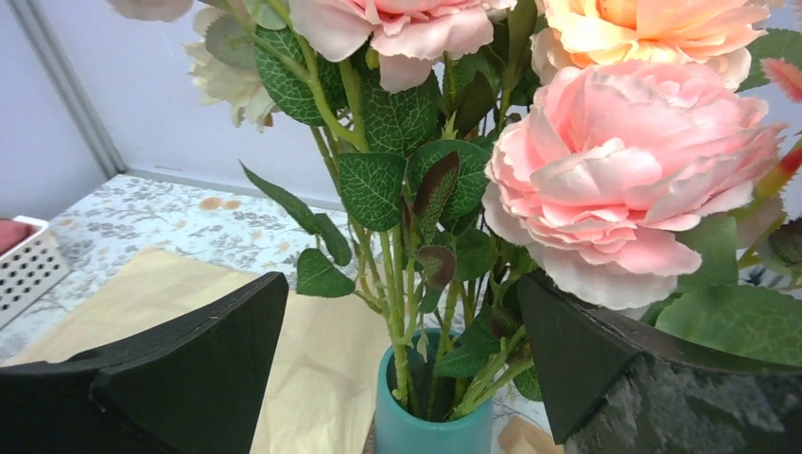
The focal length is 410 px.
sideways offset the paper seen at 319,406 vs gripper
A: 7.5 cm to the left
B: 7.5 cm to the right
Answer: A
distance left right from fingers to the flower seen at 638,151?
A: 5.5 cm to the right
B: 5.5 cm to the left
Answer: A
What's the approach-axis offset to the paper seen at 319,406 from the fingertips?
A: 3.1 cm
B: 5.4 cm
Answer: A
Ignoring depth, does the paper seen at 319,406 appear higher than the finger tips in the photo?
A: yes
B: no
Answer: B
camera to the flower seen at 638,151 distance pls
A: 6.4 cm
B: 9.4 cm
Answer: B
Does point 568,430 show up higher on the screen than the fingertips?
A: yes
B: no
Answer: B
